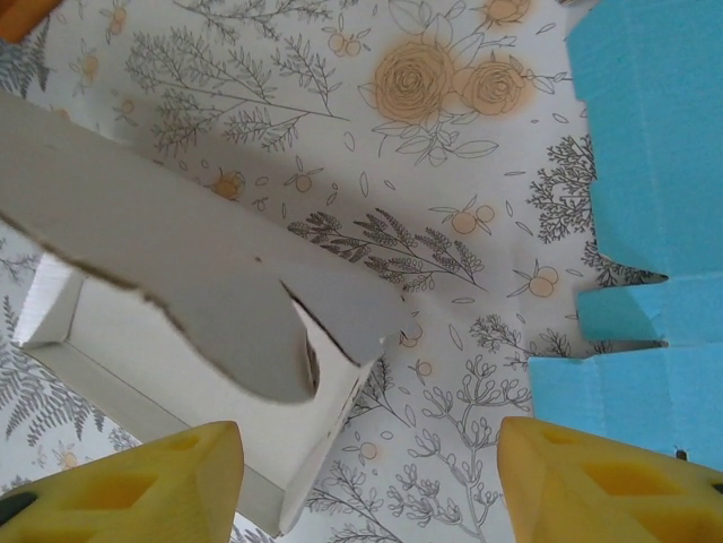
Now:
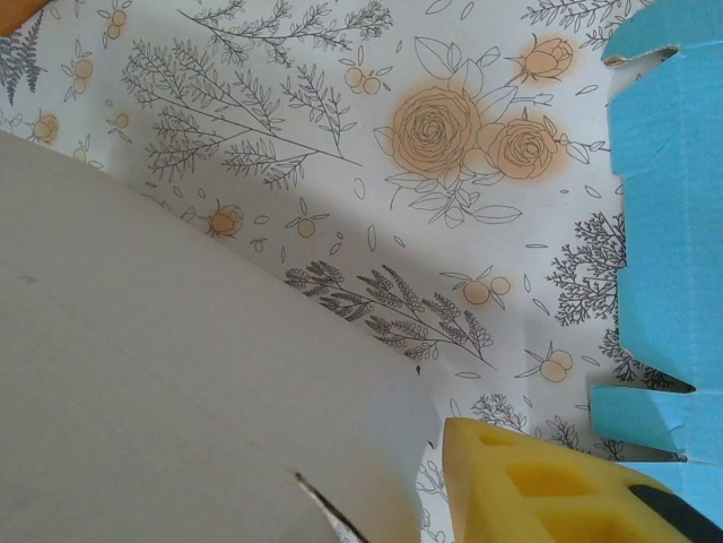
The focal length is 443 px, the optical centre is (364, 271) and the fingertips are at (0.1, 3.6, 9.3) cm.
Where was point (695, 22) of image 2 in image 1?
out of view
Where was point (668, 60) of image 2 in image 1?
out of view
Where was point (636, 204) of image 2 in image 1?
[599, 121]
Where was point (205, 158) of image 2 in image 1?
[206, 132]
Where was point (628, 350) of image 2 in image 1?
[606, 255]
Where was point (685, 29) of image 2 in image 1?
out of view
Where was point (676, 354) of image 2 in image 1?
[648, 249]
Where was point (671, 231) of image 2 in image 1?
[632, 140]
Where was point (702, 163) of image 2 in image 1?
[652, 75]
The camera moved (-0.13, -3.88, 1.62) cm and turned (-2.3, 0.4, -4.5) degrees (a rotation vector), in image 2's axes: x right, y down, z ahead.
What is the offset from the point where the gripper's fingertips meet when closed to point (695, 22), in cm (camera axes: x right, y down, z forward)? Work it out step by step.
In image 1: out of view, so can't triangulate
Depth ~ 16.8 cm
Right of the camera ~ 12.7 cm
Down from the camera ~ -9.6 cm
Offset = (right, down, depth) - fingertips = (12.7, -9.6, 16.8) - (0.1, 3.6, 9.3) = (12.6, -13.2, 7.5) cm
Is that point where the fingertips would close? no
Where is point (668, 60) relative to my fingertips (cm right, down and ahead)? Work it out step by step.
In image 1: out of view, so can't triangulate
Depth ~ 16.9 cm
Right of the camera ~ 11.8 cm
Down from the camera ~ -8.2 cm
Offset = (right, down, depth) - fingertips = (11.8, -8.2, 16.9) - (0.1, 3.6, 9.3) = (11.7, -11.8, 7.6) cm
Is that point where the fingertips would close? no
